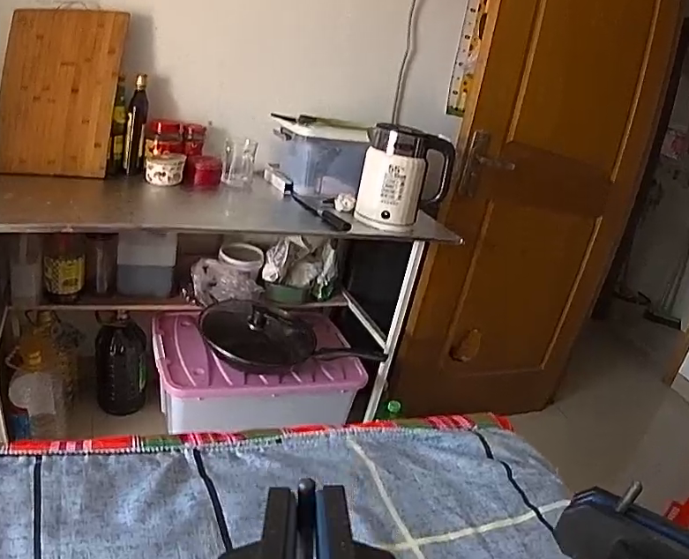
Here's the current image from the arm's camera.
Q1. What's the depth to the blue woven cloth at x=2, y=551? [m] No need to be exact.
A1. 0.3m

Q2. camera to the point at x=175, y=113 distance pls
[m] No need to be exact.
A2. 1.4m

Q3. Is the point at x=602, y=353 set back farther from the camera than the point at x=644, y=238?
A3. nope

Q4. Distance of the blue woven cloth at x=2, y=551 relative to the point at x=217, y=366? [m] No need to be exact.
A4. 1.0m

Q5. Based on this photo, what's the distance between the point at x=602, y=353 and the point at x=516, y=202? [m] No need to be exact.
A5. 1.7m

